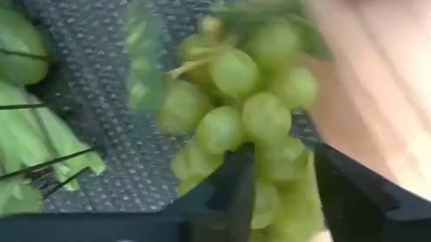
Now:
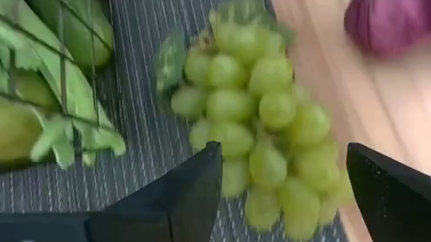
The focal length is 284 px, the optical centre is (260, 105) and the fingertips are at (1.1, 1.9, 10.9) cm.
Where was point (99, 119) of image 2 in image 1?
[60, 149]
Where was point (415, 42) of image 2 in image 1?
out of view
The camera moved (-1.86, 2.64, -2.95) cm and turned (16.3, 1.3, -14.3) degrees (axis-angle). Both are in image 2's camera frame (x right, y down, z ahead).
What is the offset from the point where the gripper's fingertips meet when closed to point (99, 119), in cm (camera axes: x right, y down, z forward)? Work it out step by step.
In image 1: (60, 149)
Lens distortion: small
Corrected for the turn = (60, 149) rotated by (-16.3, -1.3, 14.3) degrees = (22, 180)
Parallax in x = 22 - 99 = -77 px
Pixels from centre = 22 - 260 = -238 px
Depth = (focal length * move right - pixels from centre * move ahead) / parallax = (284 * (-1.86) - (-238) * (-2.95)) / (-77) = (-528.24 - 702.1) / (-77) = -1230.34 / (-77) = 16.0 cm
Right of the camera = (x - centre x) * depth / focal length = (99 - 260) * 16.0 / 284 = -9.1 cm
Down from the camera = (y - centre y) * depth / focal length = (119 - 105) * 16.0 / 284 = 0.8 cm
From the fingertips = (right, down, depth) - fingertips = (-9.1, 0.8, 16.0) - (1.1, 1.9, 10.9) = (-10.2, -1.1, 5.1) cm
Between the fingers? no
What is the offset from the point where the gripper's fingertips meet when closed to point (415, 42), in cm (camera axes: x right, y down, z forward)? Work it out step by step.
In image 1: out of view, so can't triangulate
Estimated depth ≈ 14.5 cm
Right of the camera ≈ 8.1 cm
Down from the camera ≈ -3.2 cm
From the fingertips = (right, down, depth) - fingertips = (8.1, -3.2, 14.5) - (1.1, 1.9, 10.9) = (7.0, -5.1, 3.6) cm
Between the fingers? no
